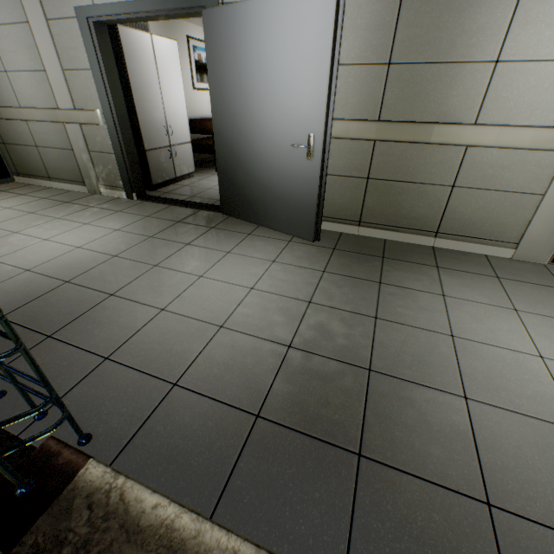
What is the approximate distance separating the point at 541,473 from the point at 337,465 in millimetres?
878

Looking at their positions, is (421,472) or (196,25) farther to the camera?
(196,25)

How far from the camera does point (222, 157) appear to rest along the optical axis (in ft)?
10.8

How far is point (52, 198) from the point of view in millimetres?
4281

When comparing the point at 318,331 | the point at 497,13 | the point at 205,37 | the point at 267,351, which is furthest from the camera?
the point at 205,37

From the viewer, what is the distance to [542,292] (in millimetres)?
2346

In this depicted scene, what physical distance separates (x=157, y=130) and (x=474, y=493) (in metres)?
5.40

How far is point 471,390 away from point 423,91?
2.47 metres

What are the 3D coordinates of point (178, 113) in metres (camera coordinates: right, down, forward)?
(-1.71, -2.85, 4.83)

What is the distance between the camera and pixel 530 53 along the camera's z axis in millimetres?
2125

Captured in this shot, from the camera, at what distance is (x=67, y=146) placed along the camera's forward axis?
167 inches

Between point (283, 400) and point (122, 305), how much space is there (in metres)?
1.45

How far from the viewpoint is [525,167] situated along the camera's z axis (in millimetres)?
2467

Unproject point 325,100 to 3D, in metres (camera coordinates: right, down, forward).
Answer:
(0.40, -1.48, 2.33)

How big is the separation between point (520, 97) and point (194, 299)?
3112 millimetres

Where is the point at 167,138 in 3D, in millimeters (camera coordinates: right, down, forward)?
(-1861, -2361, 4707)

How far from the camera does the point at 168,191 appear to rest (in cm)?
469

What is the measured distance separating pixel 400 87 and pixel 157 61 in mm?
3737

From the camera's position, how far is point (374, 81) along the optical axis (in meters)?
2.54

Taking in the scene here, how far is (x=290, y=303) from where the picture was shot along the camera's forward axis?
7.10ft

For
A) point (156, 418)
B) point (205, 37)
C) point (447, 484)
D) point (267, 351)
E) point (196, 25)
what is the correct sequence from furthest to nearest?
point (196, 25)
point (205, 37)
point (267, 351)
point (156, 418)
point (447, 484)

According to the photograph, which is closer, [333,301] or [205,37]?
[333,301]

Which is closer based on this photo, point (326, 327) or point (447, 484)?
point (447, 484)
